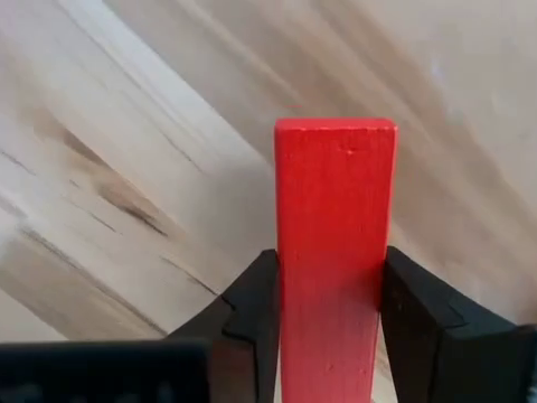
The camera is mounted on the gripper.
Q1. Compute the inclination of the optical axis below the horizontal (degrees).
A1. 67 degrees

